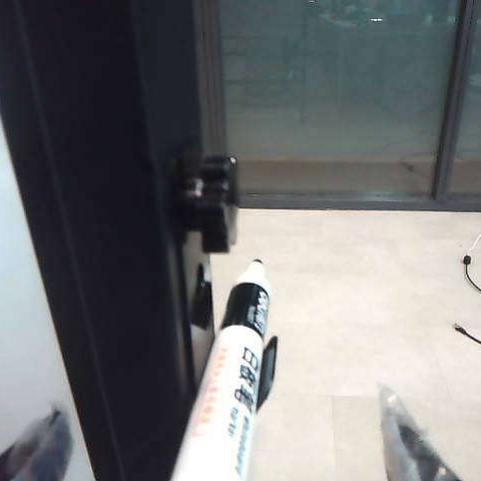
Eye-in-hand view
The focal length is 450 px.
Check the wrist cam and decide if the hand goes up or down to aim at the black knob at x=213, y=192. up
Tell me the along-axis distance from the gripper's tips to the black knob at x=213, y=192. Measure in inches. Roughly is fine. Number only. 1
